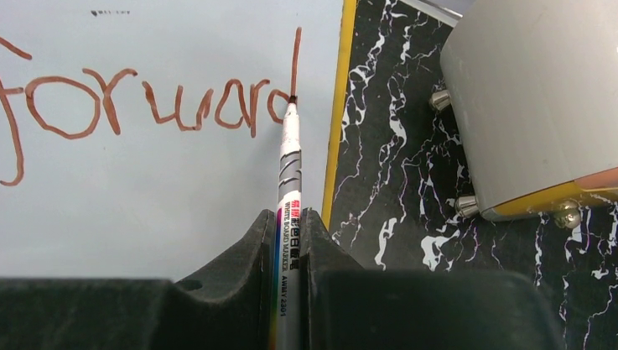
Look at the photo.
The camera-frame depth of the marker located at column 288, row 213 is 14.0 centimetres.
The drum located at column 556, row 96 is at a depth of 24.0 centimetres.
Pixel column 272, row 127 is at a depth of 19.5 centimetres.
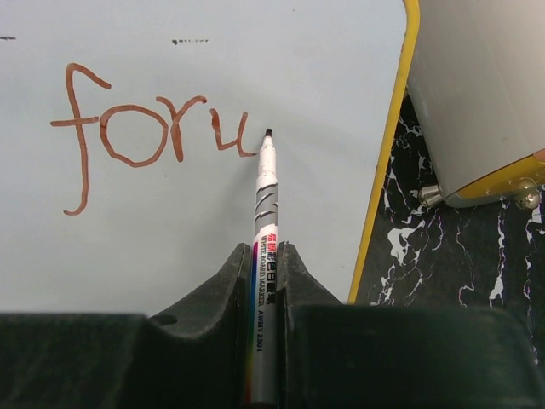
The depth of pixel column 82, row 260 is 22.9 centimetres.
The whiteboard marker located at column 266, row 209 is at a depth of 15.3 centimetres.
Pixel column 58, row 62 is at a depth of 16.0 centimetres.
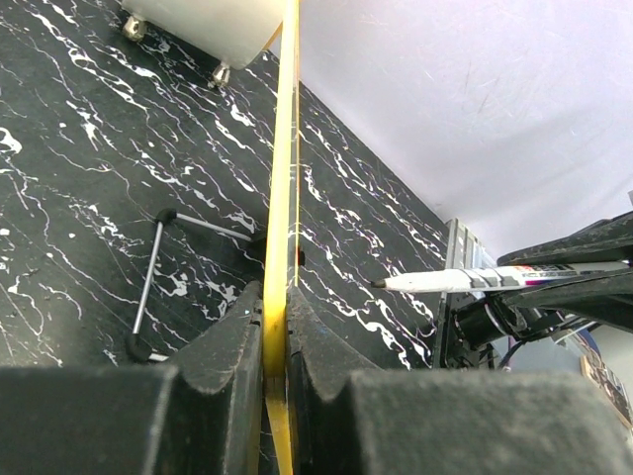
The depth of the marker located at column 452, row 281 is 18.0 centimetres.
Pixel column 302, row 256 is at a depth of 51.6 centimetres.
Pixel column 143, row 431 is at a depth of 2.9 centimetres.
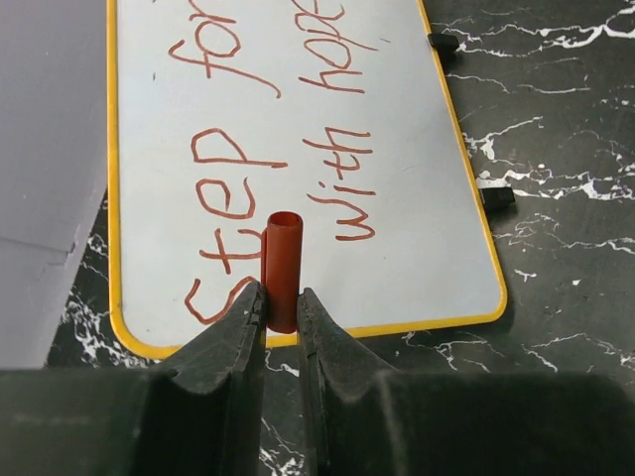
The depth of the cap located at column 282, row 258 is 12.9 centimetres.
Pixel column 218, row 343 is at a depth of 8.9 centimetres.
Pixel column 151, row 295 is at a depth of 22.0 centimetres.
